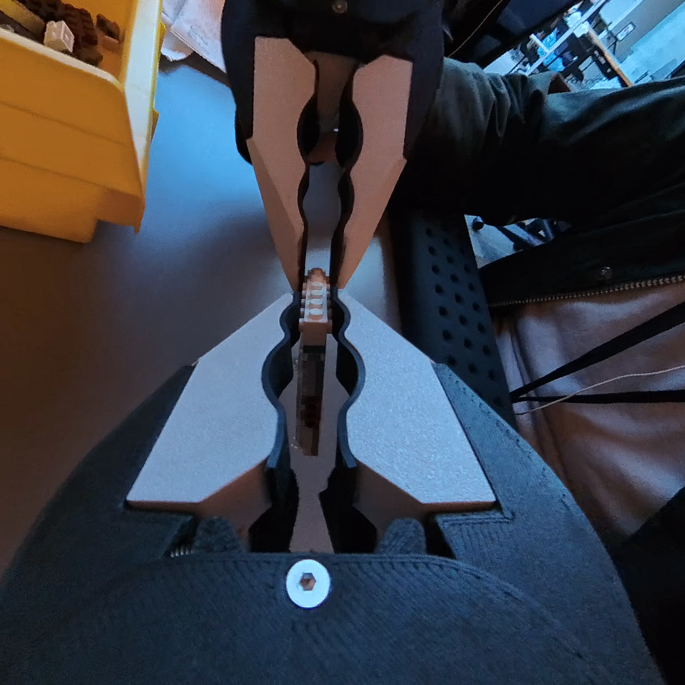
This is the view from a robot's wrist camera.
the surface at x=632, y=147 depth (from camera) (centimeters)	33.3
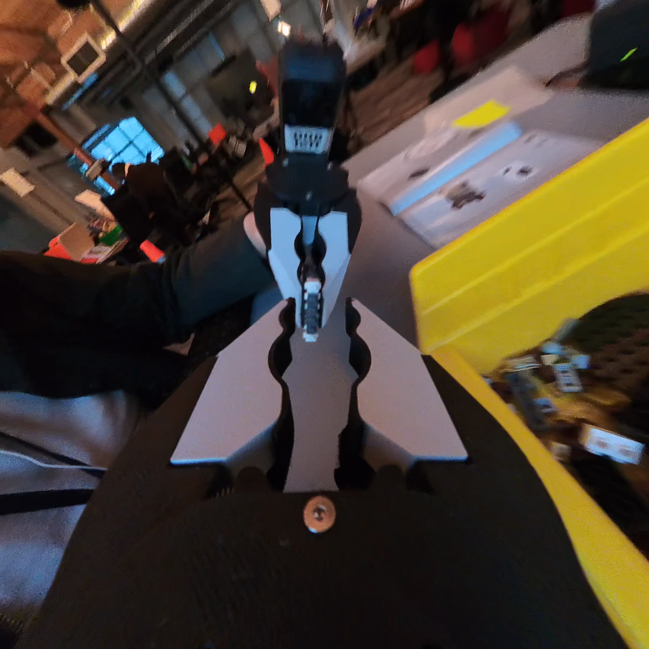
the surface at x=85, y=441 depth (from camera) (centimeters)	29.2
